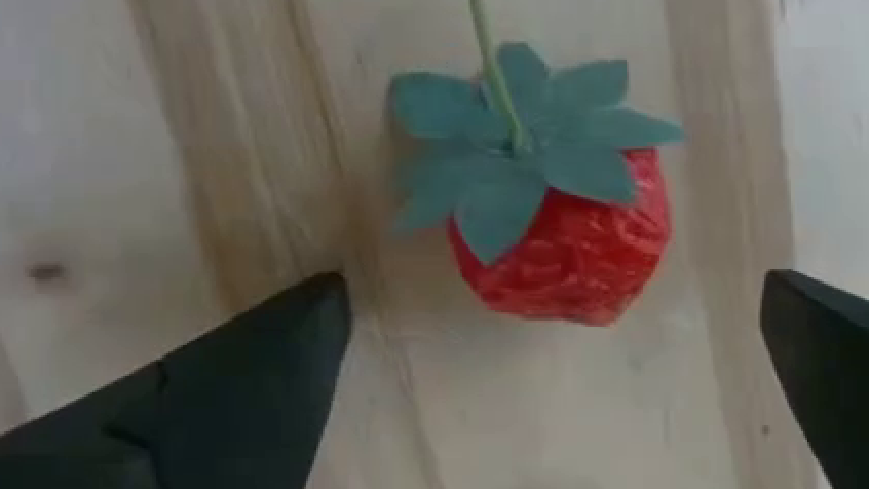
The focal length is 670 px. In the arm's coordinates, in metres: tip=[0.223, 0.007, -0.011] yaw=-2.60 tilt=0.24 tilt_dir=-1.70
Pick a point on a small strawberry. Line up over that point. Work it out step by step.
Small strawberry: at (553, 218)
Going straight down, the gripper lands at: (572, 299)
Offset right in the image ≈ -0.006 m
Offset up in the image ≈ 0.017 m
Image right, in the arm's axes = (cos(yaw), sin(yaw)) = (cos(-2.60), sin(-2.60)) = (-0.857, -0.516)
Image up, in the arm's axes = (-sin(yaw), cos(yaw)) = (0.516, -0.857)
Move = offset right × image right + offset up × image up = -0.006 × (-0.857, -0.516) + 0.017 × (0.516, -0.857) = (0.014, -0.011) m
Target = tip + move = (0.223, 0.007) + (0.014, -0.011) = (0.237, -0.004) m
Length of the move = √(0.014² + (-0.011)²) = 0.018 m
Already lined up (within 0.02 m)? 0.018 < 0.02, so yes
